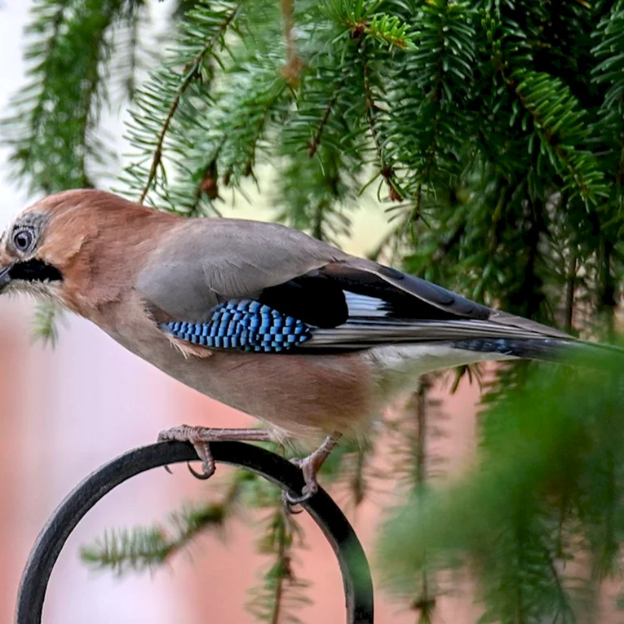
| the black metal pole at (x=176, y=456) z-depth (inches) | 28 |
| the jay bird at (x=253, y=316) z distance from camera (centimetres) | 77 |
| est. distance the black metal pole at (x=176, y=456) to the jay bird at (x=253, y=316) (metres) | 0.09 |
